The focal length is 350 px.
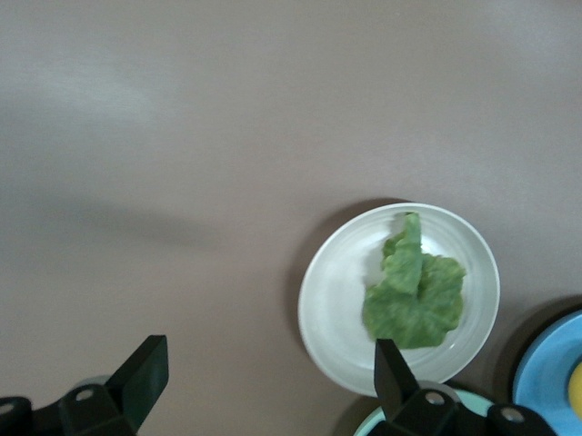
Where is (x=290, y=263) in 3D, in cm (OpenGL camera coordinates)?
(-0.3, -4.1, -34.8)

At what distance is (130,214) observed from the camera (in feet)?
1.07

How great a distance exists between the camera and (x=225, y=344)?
356 millimetres

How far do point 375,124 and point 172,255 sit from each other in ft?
0.75

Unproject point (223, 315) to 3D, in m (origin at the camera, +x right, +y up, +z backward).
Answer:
(-0.070, -0.093, -0.351)

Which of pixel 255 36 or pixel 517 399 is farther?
pixel 517 399

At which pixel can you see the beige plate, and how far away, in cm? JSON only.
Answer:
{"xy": [336, 300], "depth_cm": 35.1}

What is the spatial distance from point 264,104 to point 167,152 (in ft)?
0.32

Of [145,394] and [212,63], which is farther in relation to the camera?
[212,63]

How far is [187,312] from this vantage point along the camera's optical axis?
1.138ft

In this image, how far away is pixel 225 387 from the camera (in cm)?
36.5

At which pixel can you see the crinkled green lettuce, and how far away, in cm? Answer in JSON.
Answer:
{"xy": [413, 296], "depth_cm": 34.5}

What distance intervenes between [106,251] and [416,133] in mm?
313

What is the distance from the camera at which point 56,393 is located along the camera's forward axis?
1.146ft

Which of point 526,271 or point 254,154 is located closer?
point 254,154

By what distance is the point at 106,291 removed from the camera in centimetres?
33.6

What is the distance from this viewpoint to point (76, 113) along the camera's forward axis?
1.001 ft

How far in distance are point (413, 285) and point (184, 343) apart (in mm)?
233

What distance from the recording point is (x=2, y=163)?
1.006ft
